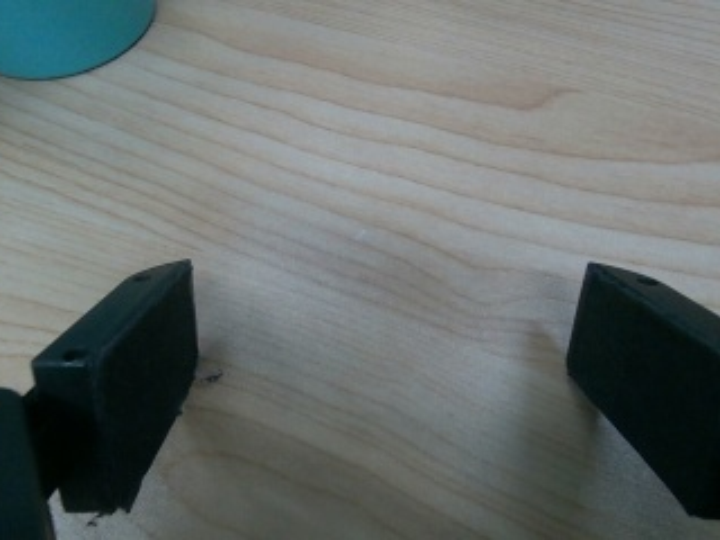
Estimate depth: the surface at (100, 106). Give it in m. Digits only.
=> 0.133
How far are the surface at (694, 435) and the surface at (408, 82) from each other? Give it in m. Digits only.
=> 0.111
the surface at (694, 435) or the surface at (358, 205) nearer to camera
=> surface at (694, 435)
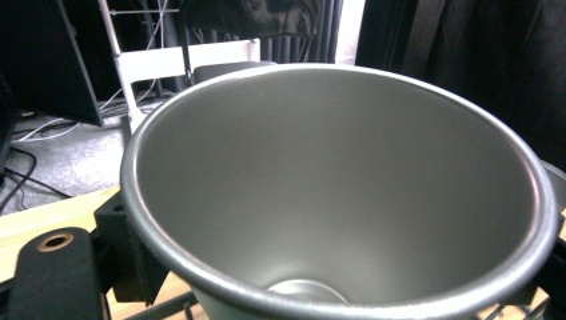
Estimate depth: the surface at (58, 46). Give it in m. Digits only.
=> 1.212
How far are the surface at (58, 46) and the surface at (264, 18) from each other? Give it in m. Digits only.
=> 0.946
the surface at (369, 15) or the surface at (86, 146) nearer to camera
=> surface at (369, 15)
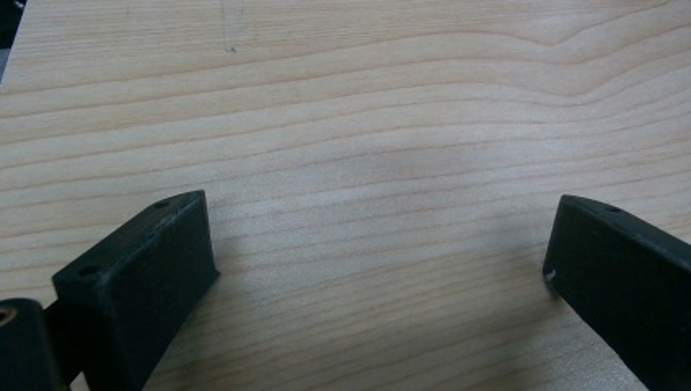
Estimate depth: the surface at (279, 69). Give it in m. Digits only.
=> 0.128
How far are the surface at (41, 254) and the surface at (316, 150) from each other? Give it in m. Digits only.
=> 0.083
the surface at (103, 35) or the surface at (316, 150) nearer to camera
=> surface at (316, 150)
